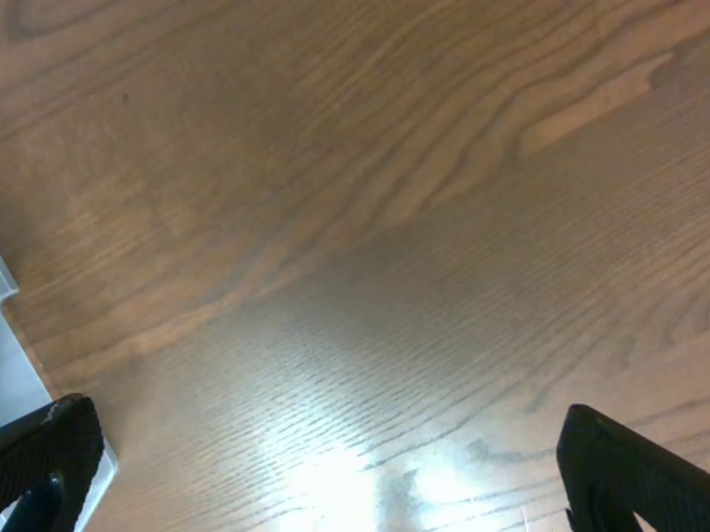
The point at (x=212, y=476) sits 0.38 m from the camera.
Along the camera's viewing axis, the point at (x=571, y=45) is 0.34 m out.
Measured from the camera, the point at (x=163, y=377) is 0.37 m away.
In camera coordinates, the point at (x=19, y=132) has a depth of 0.34 m.
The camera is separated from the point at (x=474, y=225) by 0.36 m.
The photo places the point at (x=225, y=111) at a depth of 0.34 m.
